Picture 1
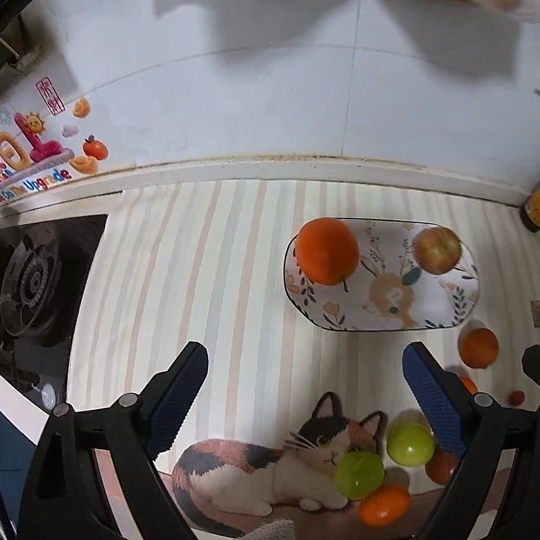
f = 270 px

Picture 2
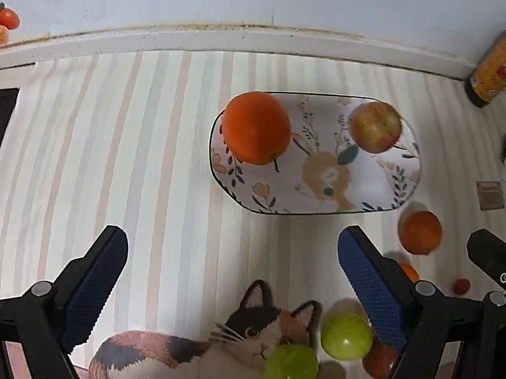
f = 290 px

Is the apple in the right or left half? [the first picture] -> right
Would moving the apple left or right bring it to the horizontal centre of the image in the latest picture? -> left
